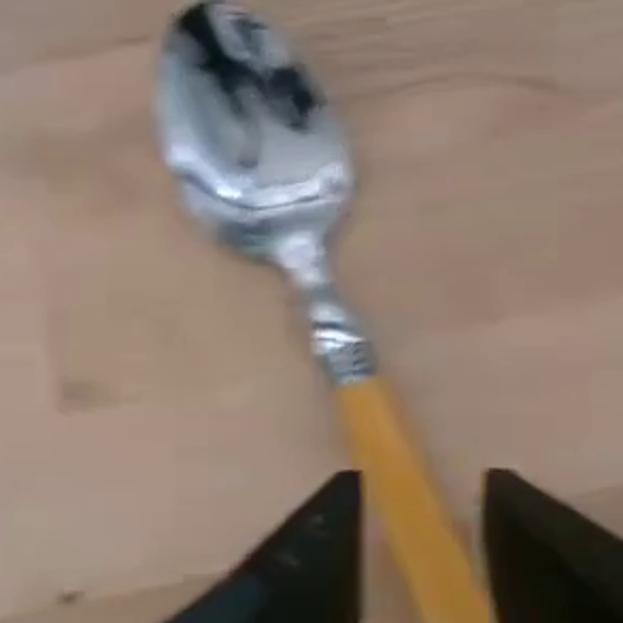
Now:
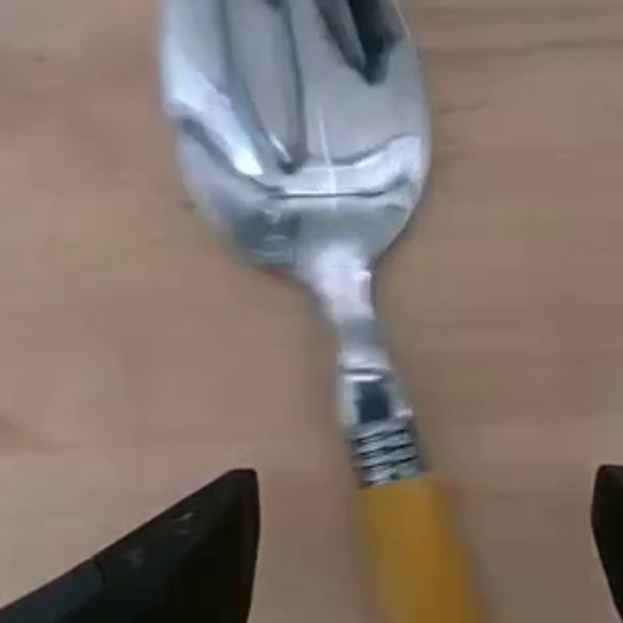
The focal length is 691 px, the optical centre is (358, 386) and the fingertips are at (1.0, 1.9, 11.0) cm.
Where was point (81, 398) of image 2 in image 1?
[136, 365]
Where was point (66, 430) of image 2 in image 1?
[130, 387]
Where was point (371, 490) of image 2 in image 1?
[340, 389]
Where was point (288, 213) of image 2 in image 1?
[258, 220]
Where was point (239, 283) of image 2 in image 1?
[231, 272]
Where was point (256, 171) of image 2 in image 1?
[233, 195]
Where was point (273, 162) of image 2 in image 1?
[244, 189]
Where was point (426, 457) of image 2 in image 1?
[378, 367]
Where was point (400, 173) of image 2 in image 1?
[335, 182]
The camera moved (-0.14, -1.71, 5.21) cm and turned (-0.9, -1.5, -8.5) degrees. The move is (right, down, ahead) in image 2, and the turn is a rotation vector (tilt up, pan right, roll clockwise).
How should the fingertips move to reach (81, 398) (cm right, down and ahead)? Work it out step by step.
Same point in image 1: (136, 365)
Lens distortion: small
With the camera's turn undone = (136, 365) rotated by (0.9, 1.5, 8.5) degrees = (162, 323)
Disparity in x = 162 - 81 = 81 px
Pixels from centre = 162 - 358 = -196 px
Depth = (focal length × move right - pixels from centre × move ahead) / disparity = (691 × (-0.14) - (-196) × 5.21) / 81 = (-96.74 - (-1021.16)) / 81 = 924.42 / 81 = 11.4 cm
Right of the camera = (x - centre x) × depth / focal length = (81 - 358) × 11.4 / 691 = -4.6 cm
Down from the camera = (y - centre y) × depth / focal length = (398 - 386) × 11.4 / 691 = 0.2 cm
From the fingertips = (right, down, depth) - fingertips = (-4.6, 0.2, 11.4) - (1.0, 1.9, 11.0) = (-5.6, -1.7, 0.4) cm
Would closing now pinch that exact spot? no
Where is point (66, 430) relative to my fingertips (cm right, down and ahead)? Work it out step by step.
Same point in image 1: (130, 387)
Lens distortion: small
With the camera's turn undone = (130, 387) rotated by (0.9, 1.5, 8.5) degrees = (153, 344)
Disparity in x = 153 - 66 = 87 px
Pixels from centre = 153 - 358 = -205 px
Depth = (focal length × move right - pixels from centre × move ahead) / disparity = (691 × (-0.14) - (-205) × 5.21) / 87 = (-96.74 - (-1068.05)) / 87 = 971.31 / 87 = 11.2 cm
Right of the camera = (x - centre x) × depth / focal length = (66 - 358) × 11.2 / 691 = -4.7 cm
Down from the camera = (y - centre y) × depth / focal length = (430 - 386) × 11.2 / 691 = 0.7 cm
From the fingertips = (right, down, depth) - fingertips = (-4.7, 0.7, 11.2) - (1.0, 1.9, 11.0) = (-5.7, -1.2, 0.2) cm
Would closing now pinch that exact spot? no
